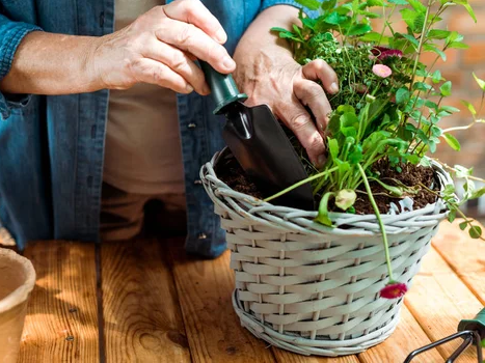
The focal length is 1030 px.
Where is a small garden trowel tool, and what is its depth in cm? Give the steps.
Location: (259, 143)
Endpoints: (201, 61), (308, 210)
Size in pixels = √((308 − 201)² + (210 − 61)²) = 183 px
Actual size ≈ 22.5 cm
Distance from the camera = focal length × actual size ÷ size in pixels = 1030 × 22.5 ÷ 183 = 126.6 cm
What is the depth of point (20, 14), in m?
1.528
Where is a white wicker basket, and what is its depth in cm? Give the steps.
Location: (317, 270)
Endpoints: (232, 255), (410, 282)
Size in pixels = √((410 − 232)² + (282 − 255)²) = 180 px
Actual size ≈ 21.9 cm
Distance from the camera = focal length × actual size ÷ size in pixels = 1030 × 21.9 ÷ 180 = 125.3 cm
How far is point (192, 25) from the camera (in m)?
1.308
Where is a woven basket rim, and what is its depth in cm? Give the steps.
Location: (306, 216)
Endpoints: (211, 197), (441, 218)
Size in pixels = √((441 − 211)² + (218 − 197)²) = 231 px
Actual size ≈ 26.9 cm
Distance from the camera = focal length × actual size ÷ size in pixels = 1030 × 26.9 ÷ 231 = 119.9 cm
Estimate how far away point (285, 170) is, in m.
1.241
